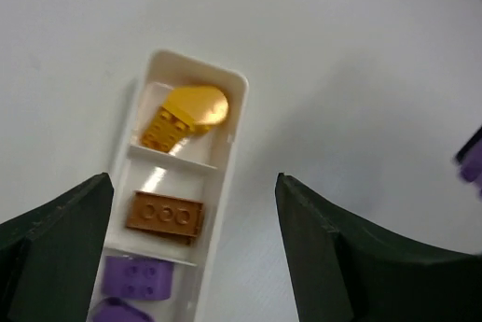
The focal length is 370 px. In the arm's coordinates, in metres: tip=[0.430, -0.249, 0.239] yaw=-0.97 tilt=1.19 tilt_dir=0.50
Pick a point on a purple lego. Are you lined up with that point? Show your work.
Purple lego: pixel (131, 278)
Going straight down, the gripper lands at: (148, 220)
Gap right in the picture: about -0.012 m
Gap up in the picture: about -0.049 m
Picture right, in the arm's axes = (cos(yaw), sin(yaw)) = (cos(-0.97), sin(-0.97)) = (0.565, -0.825)
Picture up, in the arm's axes = (-sin(yaw), cos(yaw)) = (0.825, 0.565)
Move = gap right * picture right + gap up * picture up = -0.012 * (0.565, -0.825) + (-0.049) * (0.825, 0.565) = (-0.047, -0.018) m
Goal = tip + move = (0.430, -0.249) + (-0.047, -0.018) = (0.383, -0.267) m
Length of the move = sqrt((-0.047)^2 + (-0.018)^2) = 0.050 m
Lined up (within 0.02 m)? 0.050 >= 0.02, so no
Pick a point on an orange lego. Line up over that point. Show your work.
Orange lego: pixel (191, 110)
Going straight down, the gripper lands at: (148, 220)
Gap right in the picture: about 0.036 m
Gap up in the picture: about 0.102 m
Picture right, in the arm's axes = (cos(yaw), sin(yaw)) = (cos(-0.97), sin(-0.97)) = (0.565, -0.825)
Picture up, in the arm's axes = (-sin(yaw), cos(yaw)) = (0.825, 0.565)
Move = gap right * picture right + gap up * picture up = 0.036 * (0.565, -0.825) + 0.102 * (0.825, 0.565) = (0.104, 0.028) m
Goal = tip + move = (0.430, -0.249) + (0.104, 0.028) = (0.534, -0.221) m
Length of the move = sqrt(0.104^2 + 0.028^2) = 0.108 m
Lined up before the move (within 0.02 m)? 0.108 >= 0.02, so no
